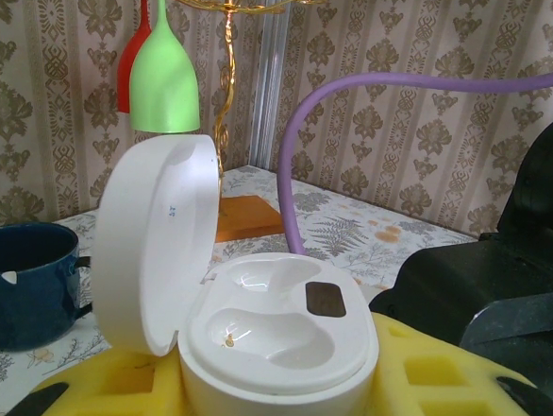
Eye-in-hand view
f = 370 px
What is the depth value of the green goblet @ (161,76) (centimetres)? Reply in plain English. Relative to the camera, the green goblet @ (161,76) sits at a depth of 39.5 centimetres.
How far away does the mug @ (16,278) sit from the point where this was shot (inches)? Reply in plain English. The mug @ (16,278) appears at a camera distance of 11.3 inches.
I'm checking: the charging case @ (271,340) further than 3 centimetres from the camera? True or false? true
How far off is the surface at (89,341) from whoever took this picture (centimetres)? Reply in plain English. The estimated depth of the surface at (89,341) from the camera is 34.1 centimetres.
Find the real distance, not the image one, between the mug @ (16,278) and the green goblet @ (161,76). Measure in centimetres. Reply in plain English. The distance from the mug @ (16,278) to the green goblet @ (161,76) is 24.0 centimetres.
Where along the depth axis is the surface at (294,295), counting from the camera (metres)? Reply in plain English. From the lens, the surface at (294,295) is about 0.082 metres away.
